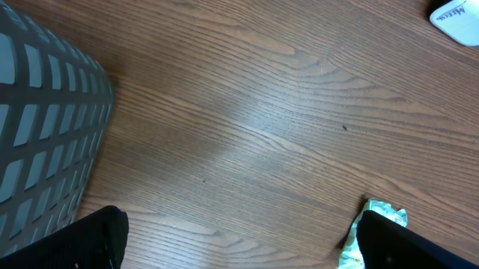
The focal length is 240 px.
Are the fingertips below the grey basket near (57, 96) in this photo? Yes.
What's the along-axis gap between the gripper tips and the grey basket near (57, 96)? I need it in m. Approx. 0.088 m.
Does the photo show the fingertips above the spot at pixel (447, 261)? Yes.
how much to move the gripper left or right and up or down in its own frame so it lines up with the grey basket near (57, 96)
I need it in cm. It's 12.4 cm left and 2.4 cm up in the gripper's frame.
